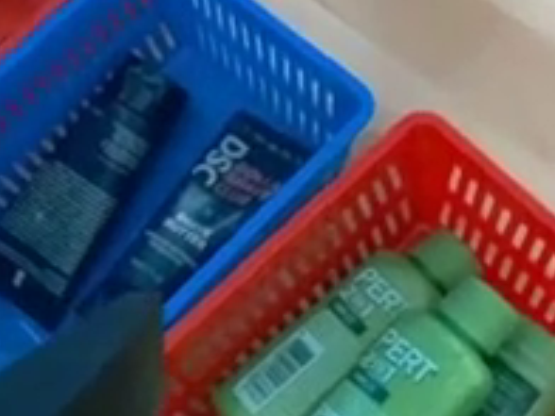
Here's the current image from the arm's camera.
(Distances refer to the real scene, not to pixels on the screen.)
distance between pixel column 550, row 343 and pixel column 448, row 205	5.8 cm
Euclidean pixel column 222, row 35–pixel column 43, row 140	7.9 cm
pixel column 162, row 24 depth estimate	36.1 cm
range to pixel column 43, row 140	35.5 cm
less depth (pixel column 332, row 9 vs pixel column 448, row 205)	pixel column 448, row 205
farther from camera (pixel column 222, row 35 vs pixel column 550, row 343)	pixel column 222, row 35
pixel column 462, row 355 camera range	26.9 cm
direct distance pixel column 332, row 9–pixel column 462, row 355	16.9 cm
